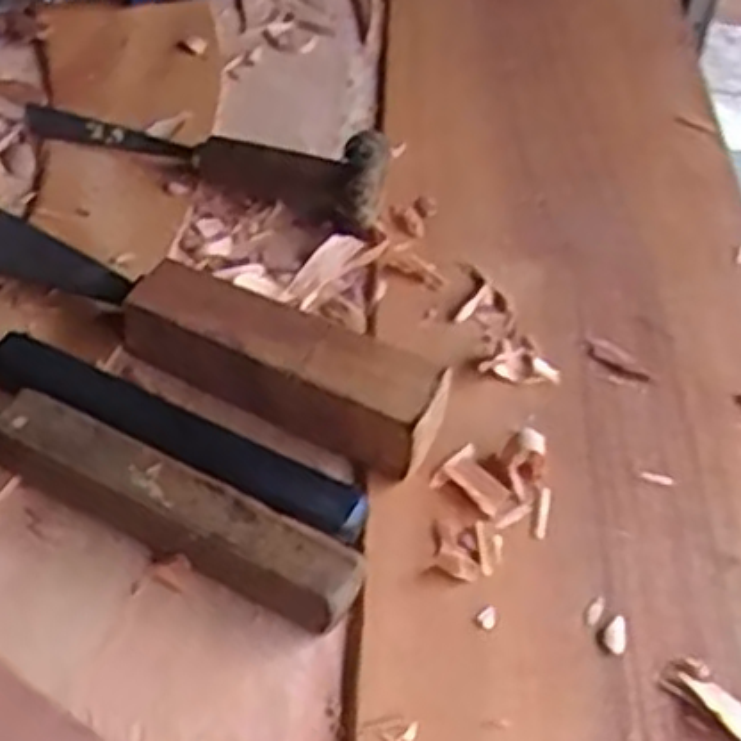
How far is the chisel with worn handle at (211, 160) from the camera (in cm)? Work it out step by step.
Edges: (25, 105), (378, 210)
Actual size ≈ 17.1 cm
Apparent size = sqrt((378 - 25)^2 + (210 - 105)^2) = 368 px
Focal length ≈ 1060 px
Distance from the camera = focal length * actual size / apparent size = 1060 * 17.1 / 368 = 49.3 cm
